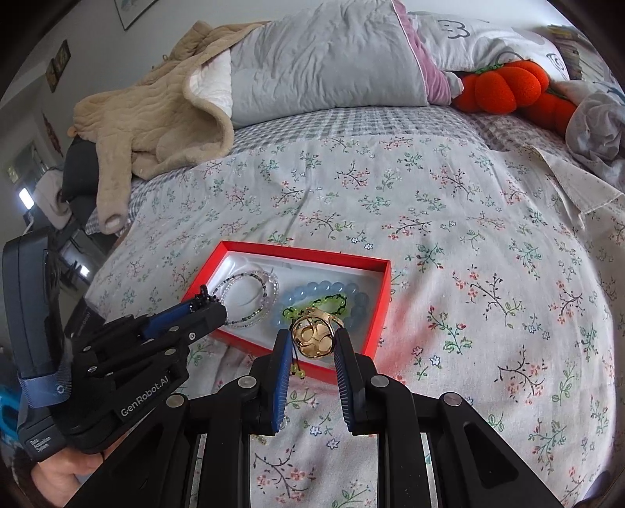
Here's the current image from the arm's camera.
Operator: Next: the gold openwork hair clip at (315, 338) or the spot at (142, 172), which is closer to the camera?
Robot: gold openwork hair clip at (315, 338)
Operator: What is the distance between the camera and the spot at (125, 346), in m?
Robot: 0.13
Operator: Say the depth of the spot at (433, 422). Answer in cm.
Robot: 6
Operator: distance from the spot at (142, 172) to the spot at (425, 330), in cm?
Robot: 106
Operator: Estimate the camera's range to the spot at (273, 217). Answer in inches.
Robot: 14
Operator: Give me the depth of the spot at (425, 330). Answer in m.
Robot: 0.19
